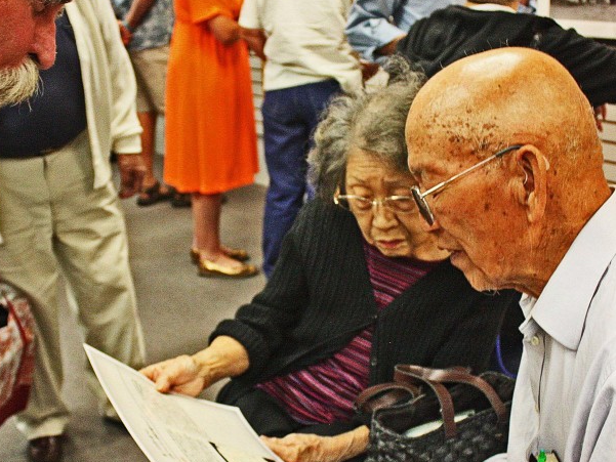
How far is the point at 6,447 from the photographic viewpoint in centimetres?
309

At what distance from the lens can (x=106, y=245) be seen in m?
2.98

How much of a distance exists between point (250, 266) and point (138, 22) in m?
1.72

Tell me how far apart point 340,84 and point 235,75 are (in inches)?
30.1

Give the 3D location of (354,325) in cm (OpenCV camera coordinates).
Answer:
(10, 21, 187)

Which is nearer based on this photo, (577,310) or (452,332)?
(577,310)

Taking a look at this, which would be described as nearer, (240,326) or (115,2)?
(240,326)

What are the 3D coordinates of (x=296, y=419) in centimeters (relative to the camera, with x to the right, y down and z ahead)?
(-3, 42, 189)

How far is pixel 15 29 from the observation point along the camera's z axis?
98 cm

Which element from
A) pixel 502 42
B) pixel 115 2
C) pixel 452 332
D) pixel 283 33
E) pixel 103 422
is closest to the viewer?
pixel 452 332

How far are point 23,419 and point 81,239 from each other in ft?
2.25

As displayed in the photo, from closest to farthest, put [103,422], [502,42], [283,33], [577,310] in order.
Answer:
[577,310] < [502,42] < [103,422] < [283,33]

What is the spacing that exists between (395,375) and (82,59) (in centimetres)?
150

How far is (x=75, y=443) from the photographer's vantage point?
3.11m

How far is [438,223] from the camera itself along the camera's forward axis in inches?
49.5

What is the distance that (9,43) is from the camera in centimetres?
98

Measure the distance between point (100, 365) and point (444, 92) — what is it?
0.75 metres

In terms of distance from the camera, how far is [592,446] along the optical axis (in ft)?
3.46

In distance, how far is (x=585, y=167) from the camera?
115cm

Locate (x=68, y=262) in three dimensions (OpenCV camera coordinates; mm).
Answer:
(-847, 112, 2959)

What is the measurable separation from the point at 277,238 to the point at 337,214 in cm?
233

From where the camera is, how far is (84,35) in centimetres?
264

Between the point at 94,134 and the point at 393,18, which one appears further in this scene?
the point at 393,18
